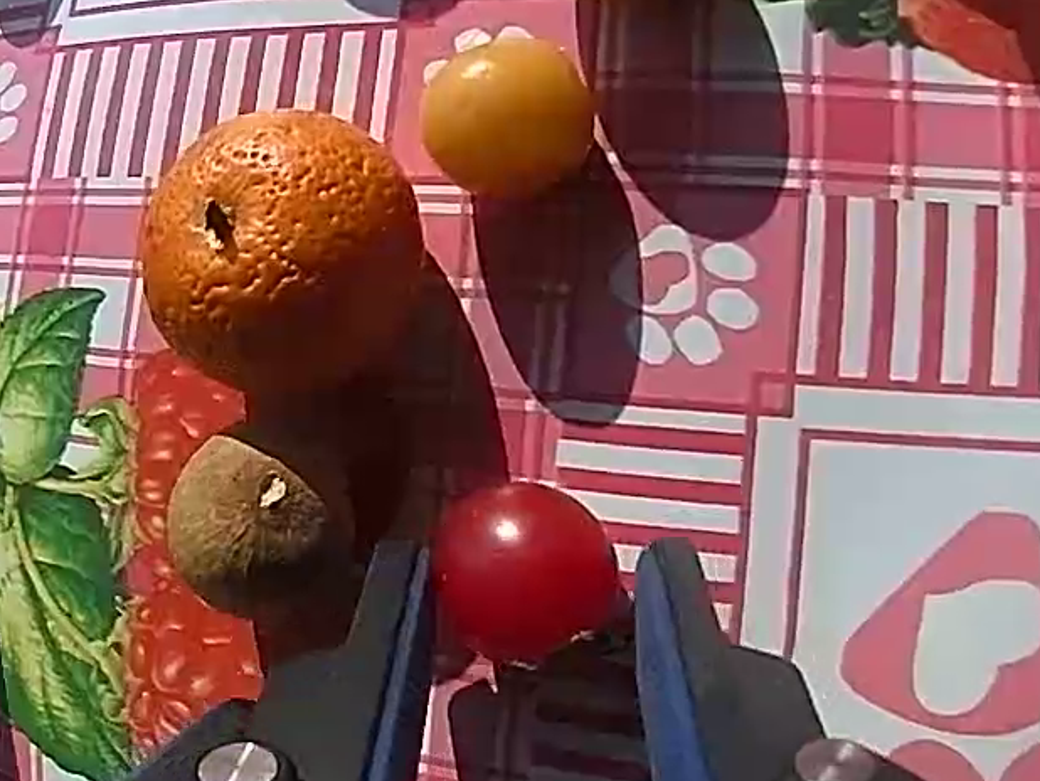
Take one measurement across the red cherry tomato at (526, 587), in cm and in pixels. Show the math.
Physical size ≈ 2.1 cm
Edge pixels: (497, 487), (547, 658)
Size in the image = √((547 − 497)² + (658 − 487)²) = 178 px
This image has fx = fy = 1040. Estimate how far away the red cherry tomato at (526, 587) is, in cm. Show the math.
Depth = focal length × physical size ÷ size in the image = 1040 × 2.1 ÷ 178 = 12.3 cm
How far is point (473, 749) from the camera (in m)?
0.131
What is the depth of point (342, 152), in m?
0.123
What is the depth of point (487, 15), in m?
0.145
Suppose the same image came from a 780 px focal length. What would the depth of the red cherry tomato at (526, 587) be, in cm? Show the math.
Depth = focal length × physical size ÷ size in the image = 780 × 2.1 ÷ 178 = 9.2 cm
